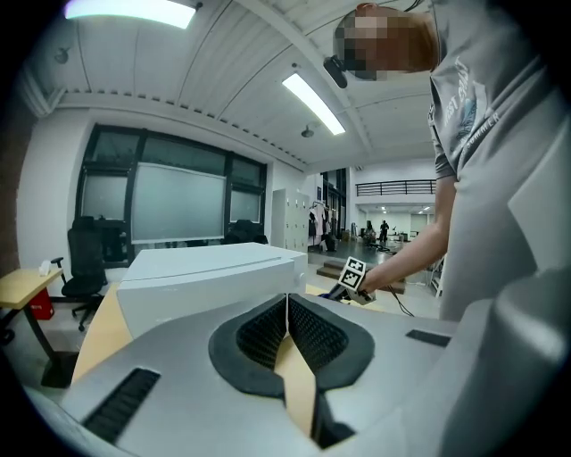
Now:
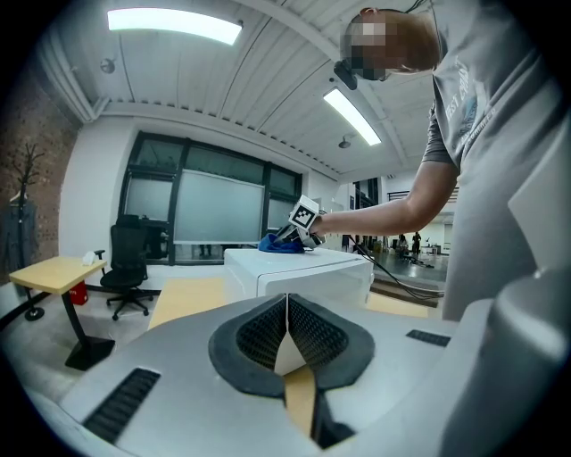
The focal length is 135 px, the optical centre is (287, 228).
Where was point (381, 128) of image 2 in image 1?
[345, 117]
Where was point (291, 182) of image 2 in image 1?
[255, 173]
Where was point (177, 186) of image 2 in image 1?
[132, 182]
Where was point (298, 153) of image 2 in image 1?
[262, 142]
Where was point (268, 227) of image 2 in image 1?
[231, 220]
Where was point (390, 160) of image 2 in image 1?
[356, 150]
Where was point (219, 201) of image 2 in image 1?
[177, 195]
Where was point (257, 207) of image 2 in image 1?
[219, 200]
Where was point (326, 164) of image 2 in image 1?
[291, 154]
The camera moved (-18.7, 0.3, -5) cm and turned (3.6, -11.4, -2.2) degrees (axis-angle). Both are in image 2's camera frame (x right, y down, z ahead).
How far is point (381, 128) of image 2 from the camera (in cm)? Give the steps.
Match in image 1: (345, 117)
Lens distortion: too large to triangulate
Depth: about 172.5 cm
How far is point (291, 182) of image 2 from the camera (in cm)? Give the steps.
Match in image 1: (255, 173)
Lens distortion: small
Corrected for the turn = (255, 173) rotated by (-3.6, 11.4, 2.2) degrees = (285, 183)
Disparity in x = 285 - 291 = -6 px, too small to triangulate
Depth: about 345.1 cm
